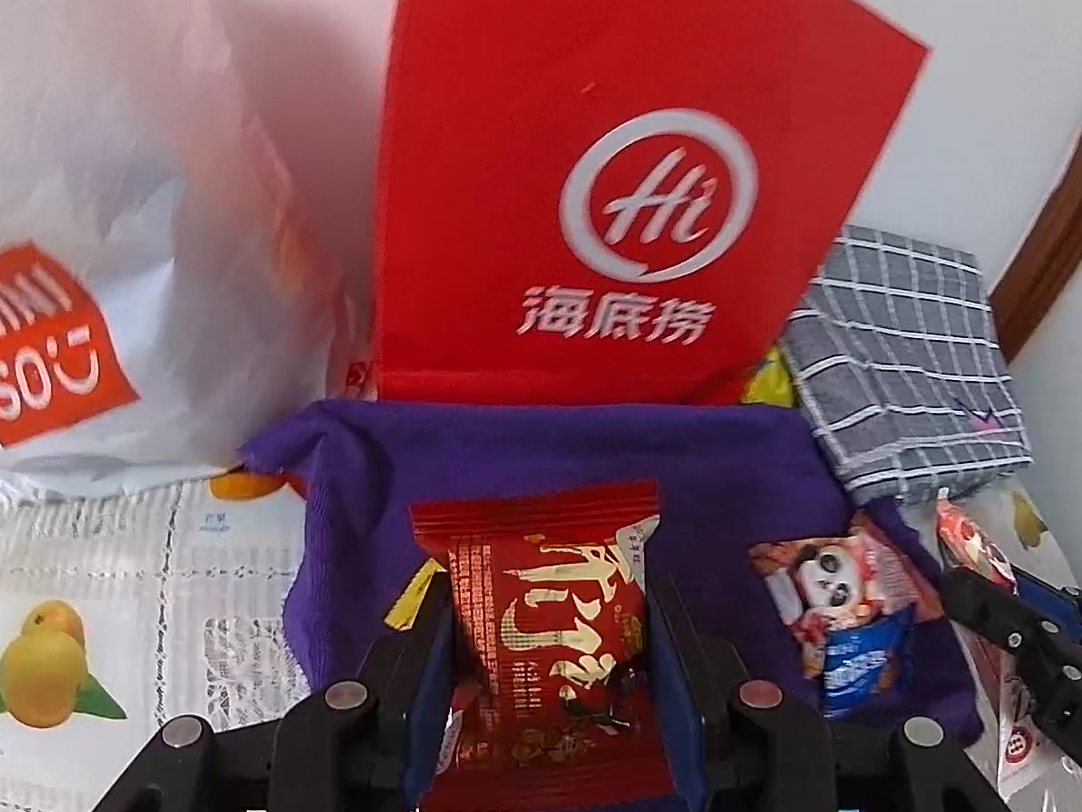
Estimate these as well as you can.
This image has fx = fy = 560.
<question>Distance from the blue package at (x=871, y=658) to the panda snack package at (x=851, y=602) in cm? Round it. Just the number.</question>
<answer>3</answer>
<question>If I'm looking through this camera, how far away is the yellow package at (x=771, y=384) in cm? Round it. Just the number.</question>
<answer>35</answer>
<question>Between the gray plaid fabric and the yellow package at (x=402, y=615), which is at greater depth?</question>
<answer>gray plaid fabric</answer>
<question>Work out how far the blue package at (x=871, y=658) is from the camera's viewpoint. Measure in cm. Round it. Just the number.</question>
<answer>23</answer>
